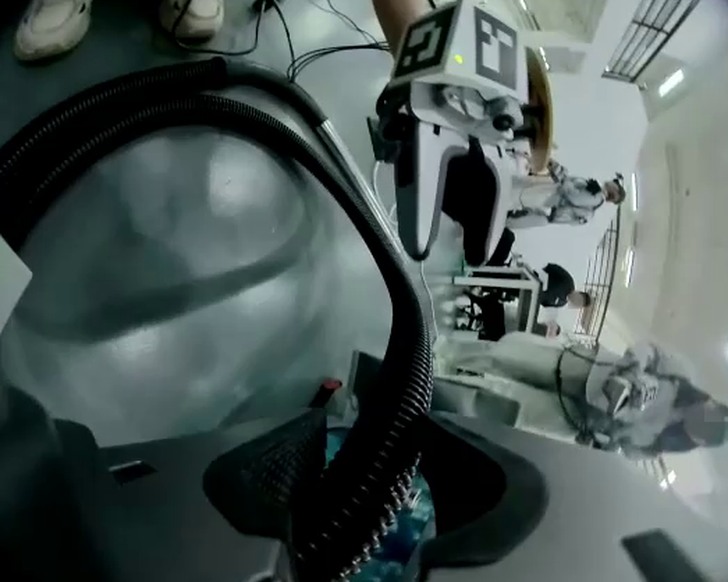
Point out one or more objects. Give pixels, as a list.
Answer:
- hose [396, 352]

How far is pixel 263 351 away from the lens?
1.144 feet

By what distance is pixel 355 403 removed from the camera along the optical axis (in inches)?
16.66

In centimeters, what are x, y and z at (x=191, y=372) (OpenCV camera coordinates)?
(-24.7, 11.0, 24.0)

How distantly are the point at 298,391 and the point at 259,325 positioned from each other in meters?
0.18

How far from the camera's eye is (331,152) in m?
0.48

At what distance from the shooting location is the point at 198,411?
0.784 ft

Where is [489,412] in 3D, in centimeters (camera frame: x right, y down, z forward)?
(25.6, 24.6, 34.7)

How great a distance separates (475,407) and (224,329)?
1.590ft

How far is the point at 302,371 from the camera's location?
427mm

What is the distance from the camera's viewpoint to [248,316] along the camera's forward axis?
12.78 inches

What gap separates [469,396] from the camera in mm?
373

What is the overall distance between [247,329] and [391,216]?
613 mm

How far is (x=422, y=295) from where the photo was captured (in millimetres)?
1159
